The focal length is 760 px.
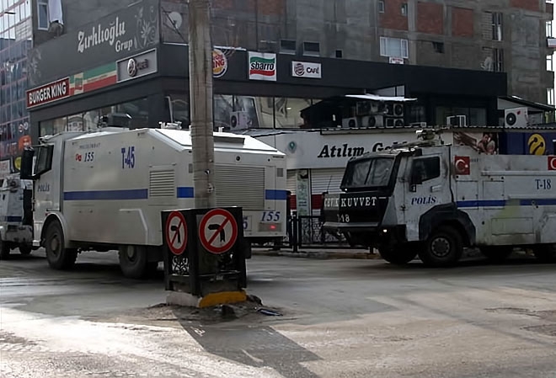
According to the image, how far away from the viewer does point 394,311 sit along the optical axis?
432 inches

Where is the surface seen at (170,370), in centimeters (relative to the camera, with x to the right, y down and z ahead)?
(-103, 174, 731)

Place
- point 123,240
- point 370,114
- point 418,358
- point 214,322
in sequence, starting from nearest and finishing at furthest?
point 418,358 < point 214,322 < point 123,240 < point 370,114

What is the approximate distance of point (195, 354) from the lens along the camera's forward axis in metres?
8.02

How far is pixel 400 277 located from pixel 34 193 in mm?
9259

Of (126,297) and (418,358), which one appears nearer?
(418,358)

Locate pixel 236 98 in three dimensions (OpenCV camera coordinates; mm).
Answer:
(-1870, -4041, 34125)

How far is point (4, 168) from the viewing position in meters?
53.2

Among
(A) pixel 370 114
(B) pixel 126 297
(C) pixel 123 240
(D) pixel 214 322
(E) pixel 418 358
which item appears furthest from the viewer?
(A) pixel 370 114

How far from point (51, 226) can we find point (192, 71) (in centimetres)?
868

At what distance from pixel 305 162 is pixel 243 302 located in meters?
17.7

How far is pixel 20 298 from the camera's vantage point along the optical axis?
1275cm

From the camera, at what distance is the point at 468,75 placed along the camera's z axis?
41125 mm

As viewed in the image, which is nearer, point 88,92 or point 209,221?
point 209,221

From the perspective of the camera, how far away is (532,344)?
846 cm

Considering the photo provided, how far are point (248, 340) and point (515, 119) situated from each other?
2983 centimetres

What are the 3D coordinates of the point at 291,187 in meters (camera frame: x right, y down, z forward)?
(0.50, -0.06, 28.94)

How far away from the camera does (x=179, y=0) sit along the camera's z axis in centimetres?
3825

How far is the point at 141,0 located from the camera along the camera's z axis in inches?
1443

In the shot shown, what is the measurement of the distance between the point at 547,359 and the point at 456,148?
34.1 ft

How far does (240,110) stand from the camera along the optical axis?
1341 inches

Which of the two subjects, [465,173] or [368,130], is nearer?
[465,173]

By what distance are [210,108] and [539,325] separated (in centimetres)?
531
